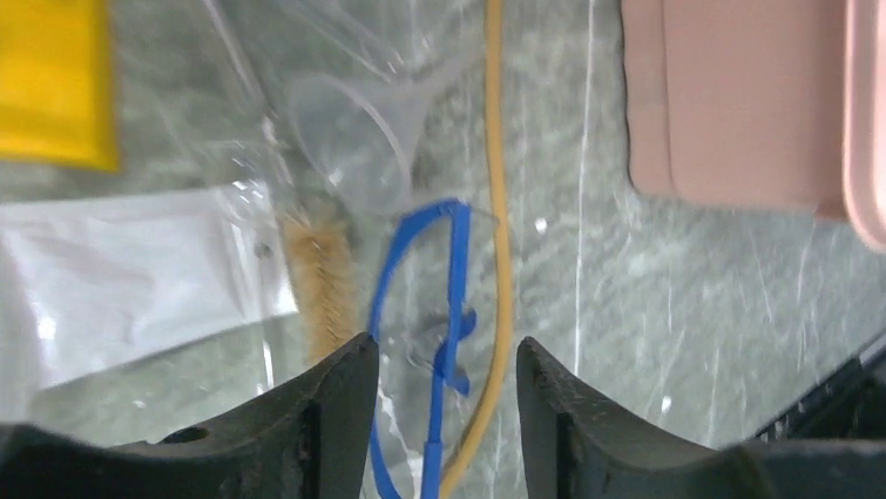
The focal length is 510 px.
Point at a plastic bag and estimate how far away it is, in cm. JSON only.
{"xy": [135, 282], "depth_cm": 18.5}
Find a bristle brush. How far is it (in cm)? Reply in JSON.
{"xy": [324, 282], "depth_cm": 22.0}
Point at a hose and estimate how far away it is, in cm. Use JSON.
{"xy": [498, 235], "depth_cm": 27.0}
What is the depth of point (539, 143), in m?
0.28
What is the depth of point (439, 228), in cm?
25.7
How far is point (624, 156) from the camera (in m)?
0.30
